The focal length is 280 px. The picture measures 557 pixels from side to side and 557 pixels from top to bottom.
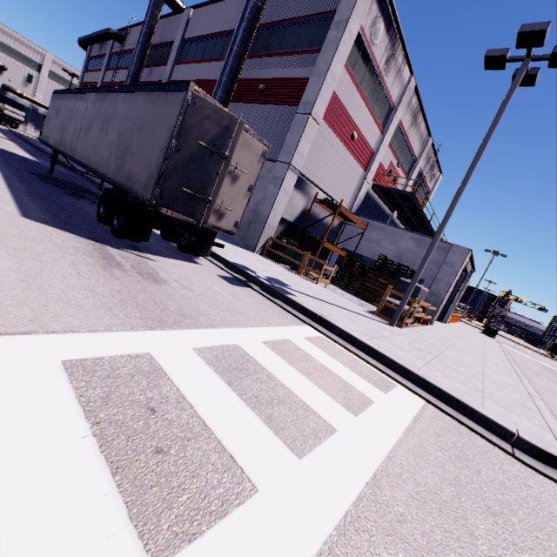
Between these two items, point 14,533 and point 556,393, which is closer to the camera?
point 14,533

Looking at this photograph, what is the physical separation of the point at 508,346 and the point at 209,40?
44640 mm

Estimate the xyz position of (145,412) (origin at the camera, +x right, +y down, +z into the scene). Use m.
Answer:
(-1.12, 1.13, 2.35)

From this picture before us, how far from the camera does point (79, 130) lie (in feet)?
35.7

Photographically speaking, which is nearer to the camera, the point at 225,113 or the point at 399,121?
the point at 225,113

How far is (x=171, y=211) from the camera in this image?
6805mm

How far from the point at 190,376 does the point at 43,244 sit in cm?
408

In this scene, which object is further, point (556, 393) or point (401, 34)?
point (401, 34)

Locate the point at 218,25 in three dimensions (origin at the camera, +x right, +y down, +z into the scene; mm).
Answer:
(-4296, -17958, 19781)

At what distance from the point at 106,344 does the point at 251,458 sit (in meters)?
1.93

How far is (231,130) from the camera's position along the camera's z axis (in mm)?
6484

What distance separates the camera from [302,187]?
52.1 ft

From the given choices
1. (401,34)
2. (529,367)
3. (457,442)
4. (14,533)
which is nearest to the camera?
(14,533)

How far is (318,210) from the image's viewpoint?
1794 centimetres

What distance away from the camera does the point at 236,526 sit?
1787 mm

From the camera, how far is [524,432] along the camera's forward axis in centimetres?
505

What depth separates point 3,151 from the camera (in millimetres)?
14539

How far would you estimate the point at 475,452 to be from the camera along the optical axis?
4125 millimetres

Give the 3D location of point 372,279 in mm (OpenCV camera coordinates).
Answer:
(5780, 80, 17047)

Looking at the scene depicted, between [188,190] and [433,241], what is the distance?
27.5 feet

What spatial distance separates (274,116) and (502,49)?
997cm

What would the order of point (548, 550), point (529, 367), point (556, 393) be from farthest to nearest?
1. point (529, 367)
2. point (556, 393)
3. point (548, 550)

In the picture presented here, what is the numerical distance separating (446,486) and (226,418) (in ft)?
8.36
